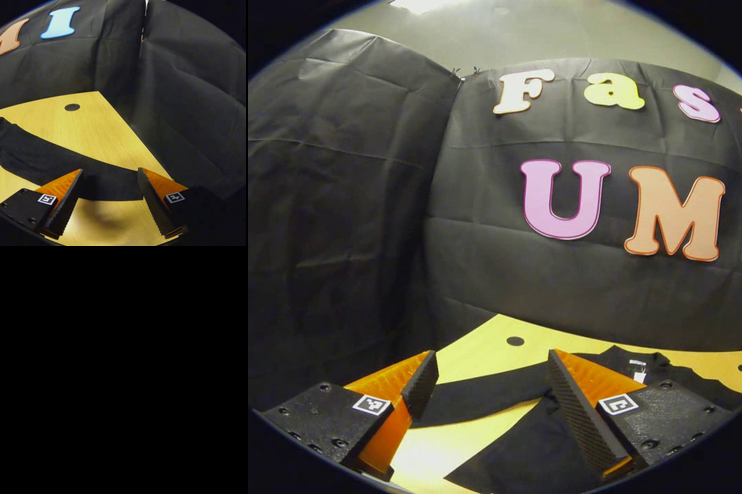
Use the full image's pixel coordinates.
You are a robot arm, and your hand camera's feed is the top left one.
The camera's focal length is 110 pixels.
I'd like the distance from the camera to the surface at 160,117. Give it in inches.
Around 26.7 in.
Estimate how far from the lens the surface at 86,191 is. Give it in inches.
Around 5.1 in.
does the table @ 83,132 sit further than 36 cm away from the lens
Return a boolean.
false
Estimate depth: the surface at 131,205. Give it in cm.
Close to 12.0 cm.
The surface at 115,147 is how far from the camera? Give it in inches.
8.6 in.
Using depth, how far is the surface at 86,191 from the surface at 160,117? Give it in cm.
Around 63.9 cm.
